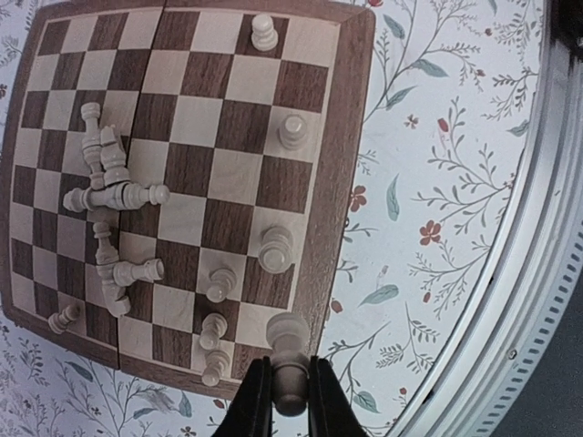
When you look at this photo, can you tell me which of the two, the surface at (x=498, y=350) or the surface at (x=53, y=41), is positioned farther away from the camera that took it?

It's the surface at (x=498, y=350).

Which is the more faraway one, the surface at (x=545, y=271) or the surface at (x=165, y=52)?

The surface at (x=545, y=271) lies farther out.

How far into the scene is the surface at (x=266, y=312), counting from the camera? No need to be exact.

Depth: 0.19 metres.

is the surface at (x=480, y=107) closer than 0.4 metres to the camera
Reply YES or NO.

YES.

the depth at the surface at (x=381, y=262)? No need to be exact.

Looks like 0.21 metres.

